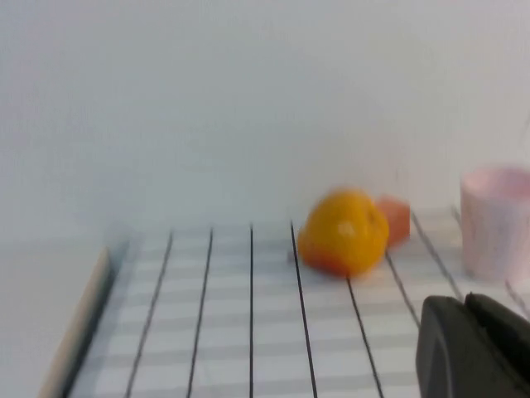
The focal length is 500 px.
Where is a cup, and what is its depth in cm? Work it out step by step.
Location: (496, 220)
Opposite edges: (494, 167), (494, 280)
Size in pixels = 280 - 167 = 113 px
True size ~ 11.4 cm
Distance = focal length * true size / size in pixels = 500 * 11.4 / 113 = 50.4 cm
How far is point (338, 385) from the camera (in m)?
0.392
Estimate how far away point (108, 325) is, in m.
0.479
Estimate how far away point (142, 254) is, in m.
0.585
